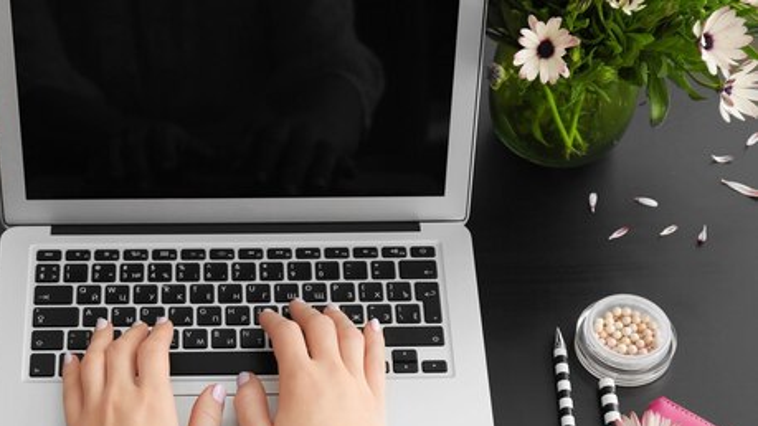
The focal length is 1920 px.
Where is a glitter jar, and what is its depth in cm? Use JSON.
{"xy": [610, 354], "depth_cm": 124.4}
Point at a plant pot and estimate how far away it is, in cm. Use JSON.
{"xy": [552, 103], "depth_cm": 123.7}
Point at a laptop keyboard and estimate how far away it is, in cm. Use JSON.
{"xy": [236, 302], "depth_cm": 126.8}
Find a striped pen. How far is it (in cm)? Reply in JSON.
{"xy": [567, 421], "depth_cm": 123.3}
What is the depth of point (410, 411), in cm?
122.4
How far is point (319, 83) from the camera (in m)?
1.229
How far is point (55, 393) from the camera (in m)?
1.233
